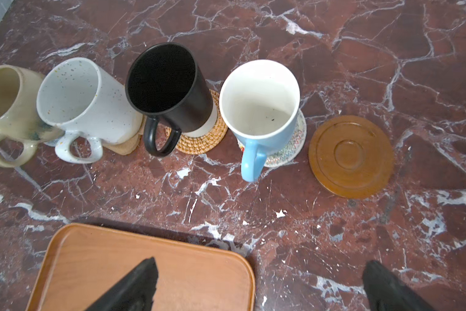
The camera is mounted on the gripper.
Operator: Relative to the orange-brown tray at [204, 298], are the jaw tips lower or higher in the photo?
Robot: Higher
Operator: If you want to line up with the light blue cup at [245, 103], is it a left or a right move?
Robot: Left
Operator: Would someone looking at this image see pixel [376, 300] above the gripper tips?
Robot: No
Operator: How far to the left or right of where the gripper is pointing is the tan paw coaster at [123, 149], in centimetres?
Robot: Left 21.1 cm
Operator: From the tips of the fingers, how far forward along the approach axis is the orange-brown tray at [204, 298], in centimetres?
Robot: Approx. 9.8 cm
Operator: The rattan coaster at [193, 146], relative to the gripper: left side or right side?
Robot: Left
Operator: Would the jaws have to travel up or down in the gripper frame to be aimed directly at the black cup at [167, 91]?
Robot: Up
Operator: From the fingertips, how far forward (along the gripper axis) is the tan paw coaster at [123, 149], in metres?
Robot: Approx. 0.244 m
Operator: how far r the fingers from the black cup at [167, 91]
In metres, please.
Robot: Approx. 0.279 m
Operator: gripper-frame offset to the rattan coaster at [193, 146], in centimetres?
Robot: Left 9.4 cm, down 5.5 cm, forward 23.3 cm
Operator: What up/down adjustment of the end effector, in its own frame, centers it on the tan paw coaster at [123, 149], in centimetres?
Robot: Down 6.4 cm
